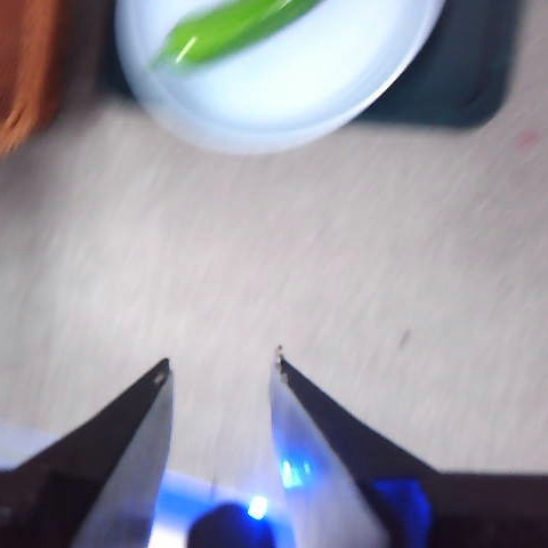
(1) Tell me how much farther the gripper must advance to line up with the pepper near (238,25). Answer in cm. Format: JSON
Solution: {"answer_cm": 24.2}
